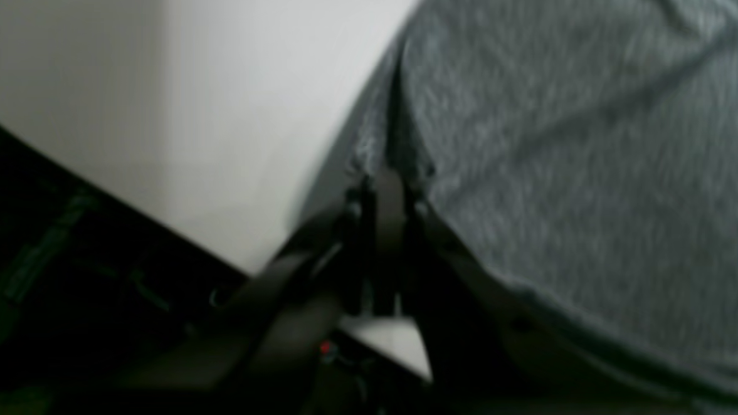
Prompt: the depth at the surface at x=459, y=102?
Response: It's 5.9 in away.

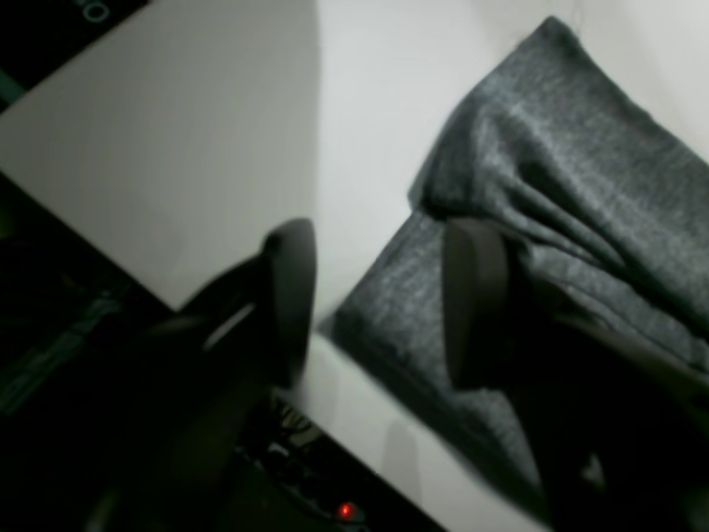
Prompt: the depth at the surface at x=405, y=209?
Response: It's 7.1 in away.

